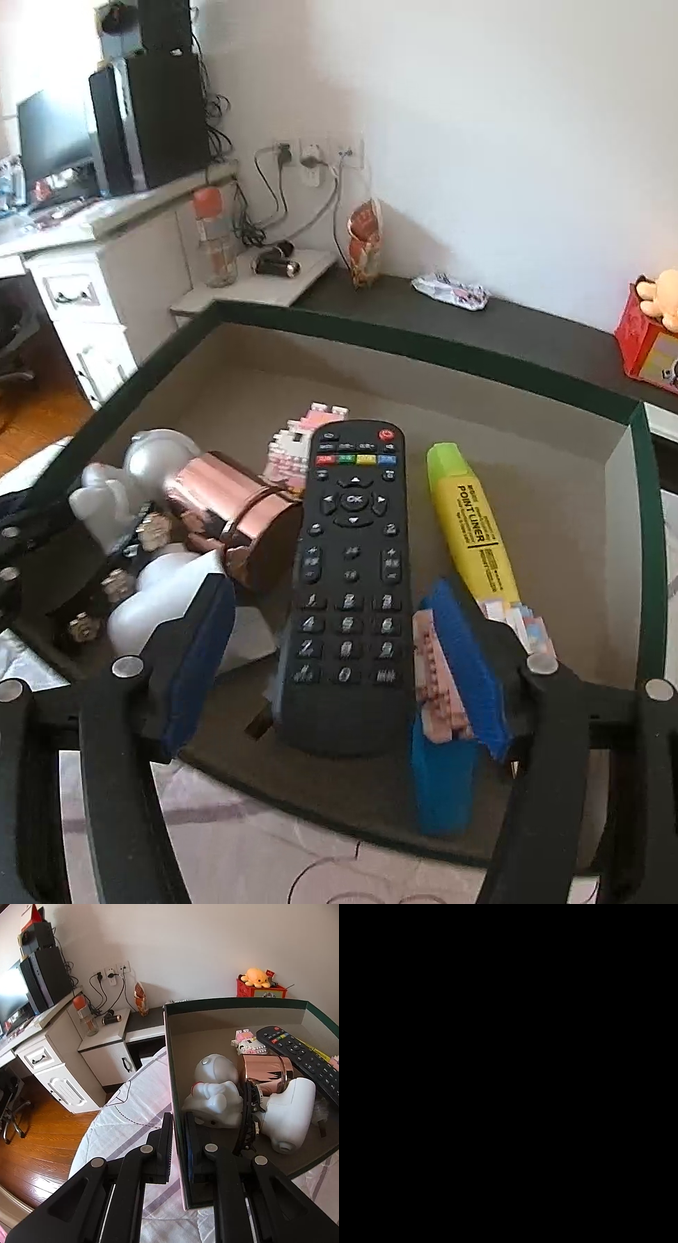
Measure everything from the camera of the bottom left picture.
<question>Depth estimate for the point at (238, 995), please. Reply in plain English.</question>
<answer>The image puts the point at (238, 995) at a depth of 1.022 m.</answer>
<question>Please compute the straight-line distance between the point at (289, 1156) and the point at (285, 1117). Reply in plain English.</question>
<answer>distance from the point at (289, 1156) to the point at (285, 1117) is roughly 0.049 m</answer>
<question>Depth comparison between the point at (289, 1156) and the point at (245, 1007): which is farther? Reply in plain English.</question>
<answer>Of the point at (289, 1156) and the point at (245, 1007), the one with the larger depth is the point at (245, 1007).</answer>
